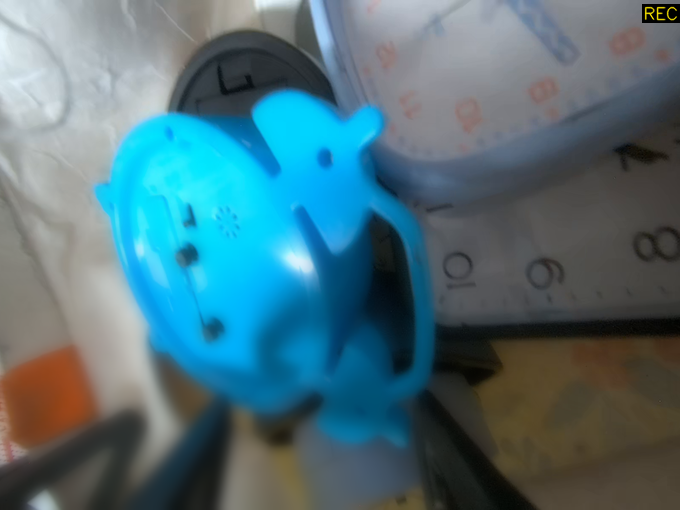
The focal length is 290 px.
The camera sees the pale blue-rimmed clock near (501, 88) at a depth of 7.9 cm.
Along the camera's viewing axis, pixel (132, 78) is 11.6 cm out.
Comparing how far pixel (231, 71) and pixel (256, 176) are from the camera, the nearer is pixel (256, 176).
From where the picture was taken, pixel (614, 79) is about 6.8 cm away.
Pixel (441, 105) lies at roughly 8.8 cm from the camera.
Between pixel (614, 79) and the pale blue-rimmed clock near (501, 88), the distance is 2.2 cm.
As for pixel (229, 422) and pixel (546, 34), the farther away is pixel (229, 422).
